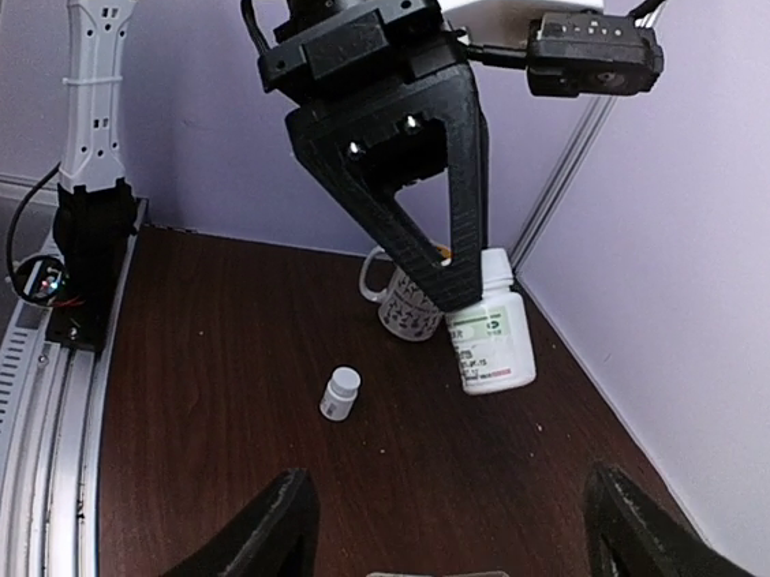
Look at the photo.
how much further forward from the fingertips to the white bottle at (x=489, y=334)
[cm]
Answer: 6.0 cm.
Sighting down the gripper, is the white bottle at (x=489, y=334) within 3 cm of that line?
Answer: Yes.
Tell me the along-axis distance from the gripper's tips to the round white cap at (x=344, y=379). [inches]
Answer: 11.7 in.
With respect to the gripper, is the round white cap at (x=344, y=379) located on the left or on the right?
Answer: Left.
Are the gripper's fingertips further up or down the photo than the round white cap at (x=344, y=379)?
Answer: Down.
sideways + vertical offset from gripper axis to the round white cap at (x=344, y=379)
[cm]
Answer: Left 10.3 cm, down 21.8 cm.
